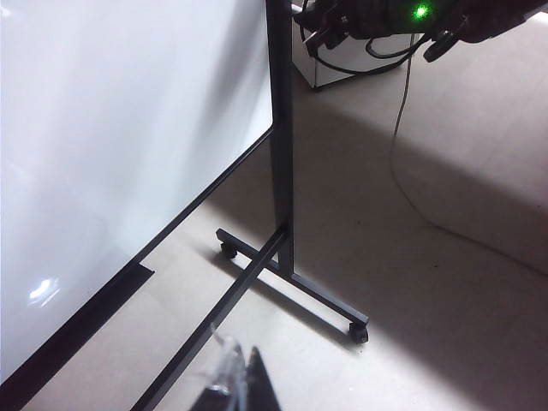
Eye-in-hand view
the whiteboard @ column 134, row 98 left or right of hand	left
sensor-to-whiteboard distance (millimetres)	390
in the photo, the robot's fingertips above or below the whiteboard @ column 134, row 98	below
